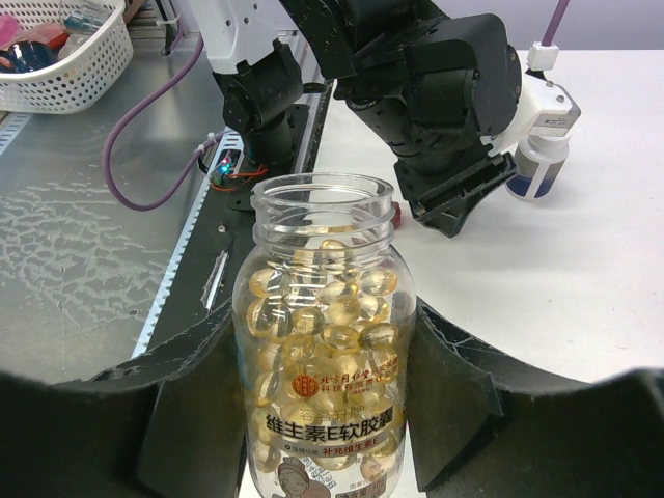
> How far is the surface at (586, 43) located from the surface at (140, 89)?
~0.726m
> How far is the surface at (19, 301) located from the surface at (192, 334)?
~0.474m
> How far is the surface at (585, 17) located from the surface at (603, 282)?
~0.468m
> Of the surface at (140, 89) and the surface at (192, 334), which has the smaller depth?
the surface at (192, 334)
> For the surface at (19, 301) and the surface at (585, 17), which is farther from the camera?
the surface at (585, 17)
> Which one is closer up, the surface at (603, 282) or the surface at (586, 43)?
the surface at (603, 282)
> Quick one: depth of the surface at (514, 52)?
~0.246m
